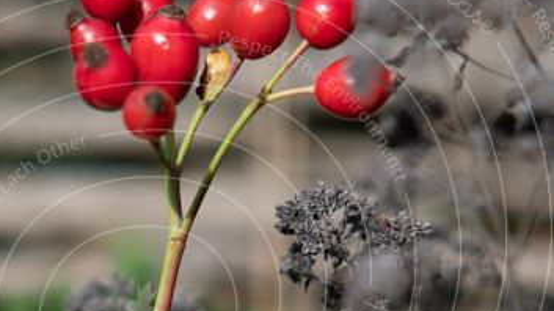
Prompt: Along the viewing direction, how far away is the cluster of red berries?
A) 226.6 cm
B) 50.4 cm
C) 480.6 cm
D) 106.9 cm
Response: B

